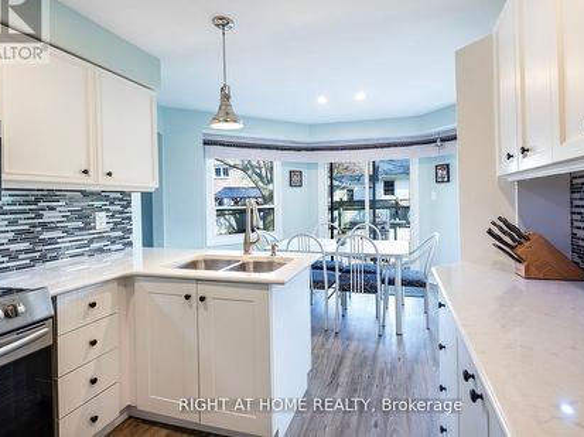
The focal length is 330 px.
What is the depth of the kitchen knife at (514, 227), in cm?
152.1
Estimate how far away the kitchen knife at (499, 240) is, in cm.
152.9
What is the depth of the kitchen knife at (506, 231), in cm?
154.1
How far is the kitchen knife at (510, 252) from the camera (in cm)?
150.9
